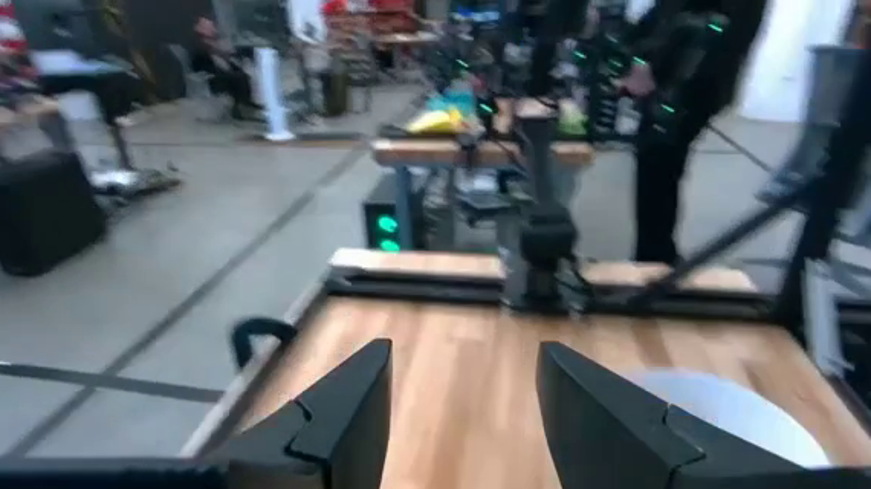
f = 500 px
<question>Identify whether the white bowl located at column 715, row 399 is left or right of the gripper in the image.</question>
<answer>Right.</answer>
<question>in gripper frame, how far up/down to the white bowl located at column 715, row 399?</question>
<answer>Down: 15.7 cm.</answer>
